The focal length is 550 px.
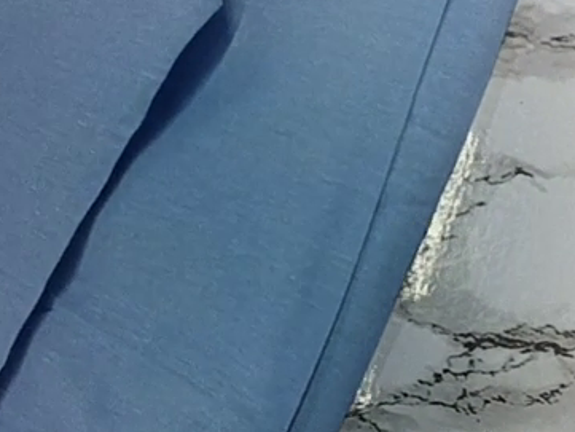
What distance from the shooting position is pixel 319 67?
0.162 m

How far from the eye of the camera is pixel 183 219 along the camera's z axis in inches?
6.33

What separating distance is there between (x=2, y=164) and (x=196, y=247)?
0.087 m

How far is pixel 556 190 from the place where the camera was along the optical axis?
146mm

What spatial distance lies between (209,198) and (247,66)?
0.043 m

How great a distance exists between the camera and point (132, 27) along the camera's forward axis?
0.179 meters

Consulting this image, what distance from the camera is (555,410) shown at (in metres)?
0.134

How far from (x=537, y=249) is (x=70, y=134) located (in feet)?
0.502

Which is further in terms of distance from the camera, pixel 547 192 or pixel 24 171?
pixel 24 171

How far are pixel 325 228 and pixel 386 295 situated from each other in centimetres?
2.5

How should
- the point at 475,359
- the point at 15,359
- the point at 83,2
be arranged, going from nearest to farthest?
1. the point at 475,359
2. the point at 15,359
3. the point at 83,2

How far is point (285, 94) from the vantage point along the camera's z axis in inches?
6.39

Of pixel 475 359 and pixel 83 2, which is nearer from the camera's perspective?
pixel 475 359

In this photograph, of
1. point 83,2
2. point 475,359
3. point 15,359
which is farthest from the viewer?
point 83,2

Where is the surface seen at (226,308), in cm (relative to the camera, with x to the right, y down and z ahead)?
(-1.7, 2.6, 15.2)

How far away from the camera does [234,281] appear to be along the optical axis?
15.4 centimetres

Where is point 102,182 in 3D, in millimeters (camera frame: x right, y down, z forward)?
(-59, -11, 169)

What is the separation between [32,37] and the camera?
0.192 metres

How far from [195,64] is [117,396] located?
106 mm

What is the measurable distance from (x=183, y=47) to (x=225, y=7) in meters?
0.020

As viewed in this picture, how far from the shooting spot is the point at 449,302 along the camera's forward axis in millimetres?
147

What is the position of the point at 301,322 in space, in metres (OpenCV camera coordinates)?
(0.004, 0.029, 0.148)
